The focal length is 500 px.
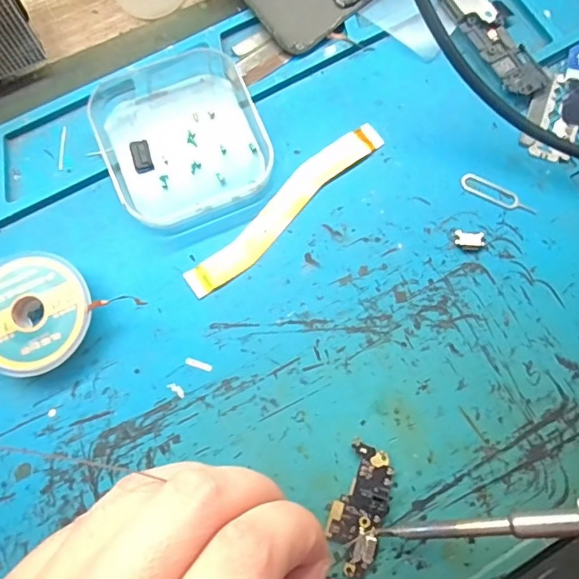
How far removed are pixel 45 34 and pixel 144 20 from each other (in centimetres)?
4.6

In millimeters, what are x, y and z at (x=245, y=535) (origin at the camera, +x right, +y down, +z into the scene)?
(-11, 62, 125)

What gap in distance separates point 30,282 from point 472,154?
186 millimetres

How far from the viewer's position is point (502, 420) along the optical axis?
0.618 feet

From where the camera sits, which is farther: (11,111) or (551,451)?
(11,111)

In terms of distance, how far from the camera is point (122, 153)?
20.5 cm

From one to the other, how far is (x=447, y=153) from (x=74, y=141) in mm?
160

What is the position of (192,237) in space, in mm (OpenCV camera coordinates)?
(-40, -21, 205)

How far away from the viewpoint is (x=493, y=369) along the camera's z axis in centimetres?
19.3

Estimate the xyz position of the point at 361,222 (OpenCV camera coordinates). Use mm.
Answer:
(30, -28, 208)

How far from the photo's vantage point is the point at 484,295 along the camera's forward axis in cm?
20.0

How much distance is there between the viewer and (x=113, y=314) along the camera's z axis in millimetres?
197

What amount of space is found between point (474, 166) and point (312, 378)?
4.46 inches

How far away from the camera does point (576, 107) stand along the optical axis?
22.0 cm

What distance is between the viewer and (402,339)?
0.20 meters

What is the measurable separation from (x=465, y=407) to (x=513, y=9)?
0.18 m

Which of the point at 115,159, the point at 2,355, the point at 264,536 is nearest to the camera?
the point at 264,536

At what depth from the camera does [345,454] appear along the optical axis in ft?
0.61

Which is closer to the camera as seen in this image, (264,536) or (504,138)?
(264,536)

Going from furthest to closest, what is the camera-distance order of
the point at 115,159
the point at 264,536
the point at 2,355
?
the point at 115,159 → the point at 2,355 → the point at 264,536

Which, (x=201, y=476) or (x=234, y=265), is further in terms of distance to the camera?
(x=234, y=265)

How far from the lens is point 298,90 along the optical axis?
22.2cm

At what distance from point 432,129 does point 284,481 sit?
157 millimetres
